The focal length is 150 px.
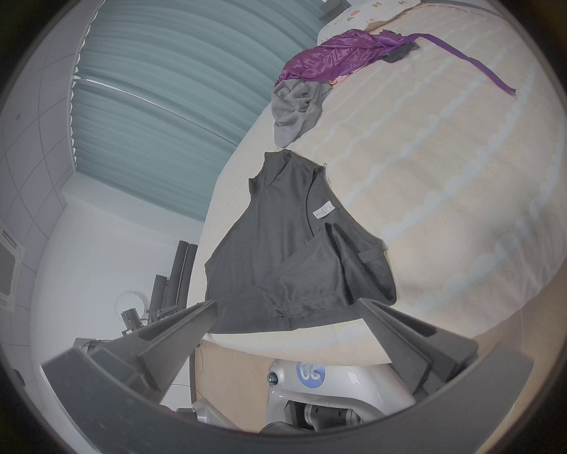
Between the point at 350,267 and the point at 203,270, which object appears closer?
the point at 350,267

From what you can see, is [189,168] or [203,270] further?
[189,168]

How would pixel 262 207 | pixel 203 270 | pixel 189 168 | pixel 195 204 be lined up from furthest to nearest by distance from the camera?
pixel 195 204 > pixel 189 168 > pixel 203 270 > pixel 262 207

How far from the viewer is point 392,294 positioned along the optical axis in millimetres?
120

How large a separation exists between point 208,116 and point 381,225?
1.852 meters

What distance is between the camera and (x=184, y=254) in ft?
6.961

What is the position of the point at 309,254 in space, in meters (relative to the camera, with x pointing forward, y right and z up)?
(0.208, 0.037, -0.038)

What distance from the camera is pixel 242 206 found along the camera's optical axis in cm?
53.3

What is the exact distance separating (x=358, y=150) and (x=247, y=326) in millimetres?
382

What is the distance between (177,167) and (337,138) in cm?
222.3

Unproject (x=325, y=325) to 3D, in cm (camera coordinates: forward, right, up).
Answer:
(16.4, 5.1, -12.0)

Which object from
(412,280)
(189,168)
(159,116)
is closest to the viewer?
(412,280)

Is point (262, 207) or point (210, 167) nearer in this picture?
point (262, 207)

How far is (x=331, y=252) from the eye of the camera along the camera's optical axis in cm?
18.3

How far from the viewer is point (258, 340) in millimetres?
245

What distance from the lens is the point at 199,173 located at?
1.879m

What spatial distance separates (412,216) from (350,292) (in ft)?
0.344

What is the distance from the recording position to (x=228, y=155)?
1708 mm

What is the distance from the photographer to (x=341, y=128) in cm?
25.6

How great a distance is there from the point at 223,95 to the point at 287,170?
4.992 ft

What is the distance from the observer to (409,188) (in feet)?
0.453

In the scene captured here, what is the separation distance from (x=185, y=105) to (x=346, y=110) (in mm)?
1753

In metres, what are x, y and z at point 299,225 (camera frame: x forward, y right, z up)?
(0.262, 0.027, 0.002)
